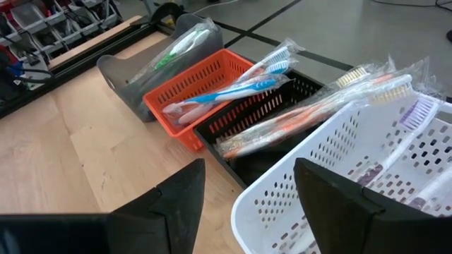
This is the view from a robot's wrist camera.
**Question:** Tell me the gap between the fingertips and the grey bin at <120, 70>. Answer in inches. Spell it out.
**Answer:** Fifteen inches.

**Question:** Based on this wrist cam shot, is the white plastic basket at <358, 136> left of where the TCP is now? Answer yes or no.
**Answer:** No.

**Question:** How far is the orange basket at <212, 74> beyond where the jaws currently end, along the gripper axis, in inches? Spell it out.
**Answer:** Eleven inches.

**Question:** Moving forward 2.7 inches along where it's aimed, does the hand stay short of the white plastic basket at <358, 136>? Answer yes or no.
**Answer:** Yes.

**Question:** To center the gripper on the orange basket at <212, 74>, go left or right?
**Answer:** Left.

